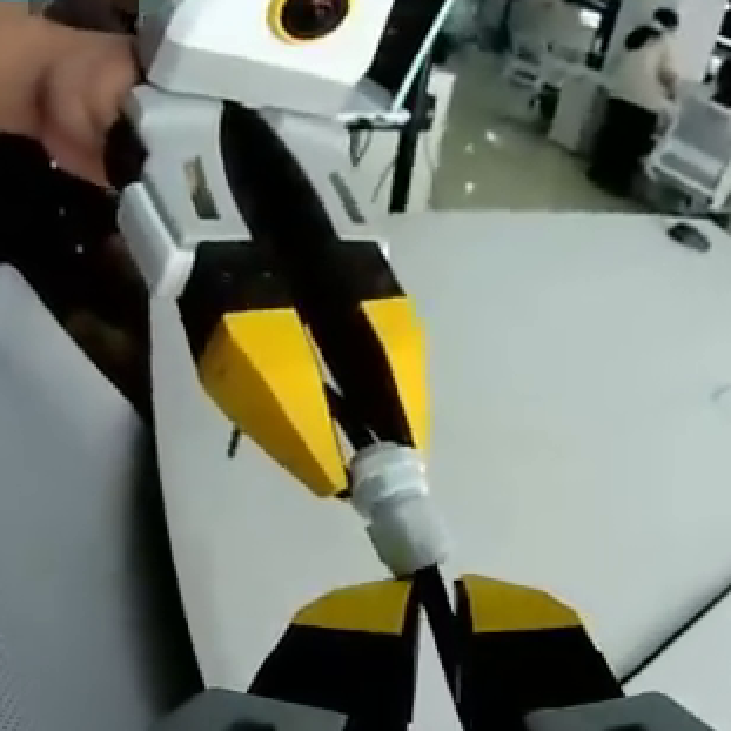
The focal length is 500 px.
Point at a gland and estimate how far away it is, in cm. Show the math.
Position in the image: (393, 492)
Edge pixels: (362, 518), (430, 498)
Apparent size = sqrt((430 - 362)^2 + (518 - 498)^2) = 71 px
Physical size: about 1.7 cm
Depth = focal length * physical size / apparent size = 500 * 1.7 / 71 = 12.0 cm
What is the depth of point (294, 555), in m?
0.304
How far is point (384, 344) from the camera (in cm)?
14.2
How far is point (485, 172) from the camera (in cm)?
314.4
